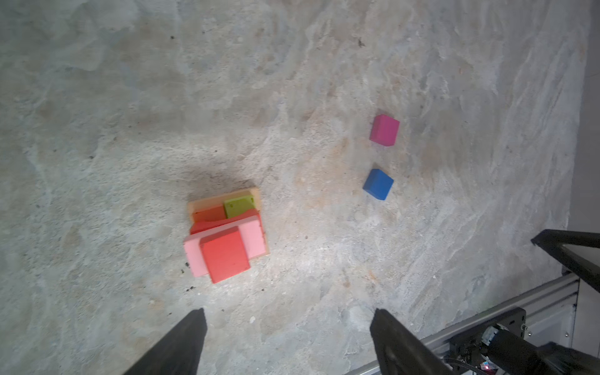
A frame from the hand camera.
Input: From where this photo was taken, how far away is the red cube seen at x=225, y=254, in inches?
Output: 6.1 inches or so.
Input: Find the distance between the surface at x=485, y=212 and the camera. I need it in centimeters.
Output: Maybe 37.8 centimeters.
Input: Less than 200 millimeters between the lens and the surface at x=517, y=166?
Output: No.
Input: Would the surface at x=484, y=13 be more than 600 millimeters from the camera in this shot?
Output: No.
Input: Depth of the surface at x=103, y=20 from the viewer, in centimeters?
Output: That's 18.5 centimeters.
